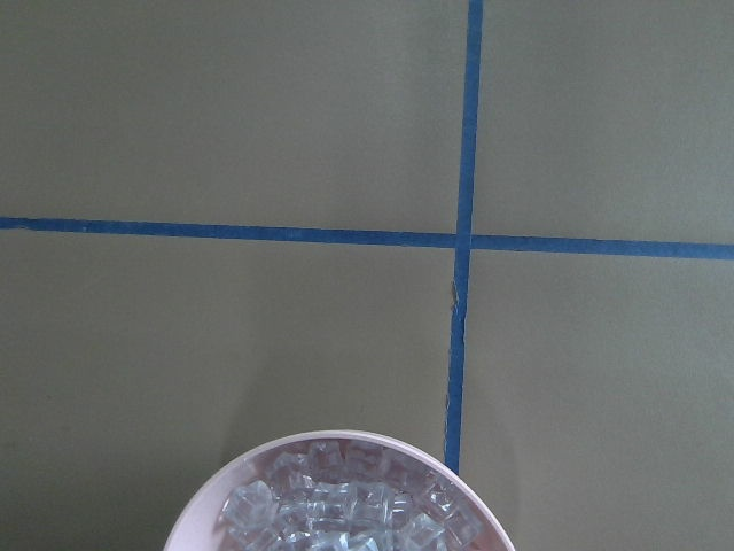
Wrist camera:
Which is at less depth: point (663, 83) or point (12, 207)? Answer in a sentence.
Point (663, 83) is nearer the lens.
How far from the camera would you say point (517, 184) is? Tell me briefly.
371 mm from the camera.
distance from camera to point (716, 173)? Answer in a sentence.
It's roughly 354 mm from the lens.
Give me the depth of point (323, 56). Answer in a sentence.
The camera is 396 mm from point (323, 56).
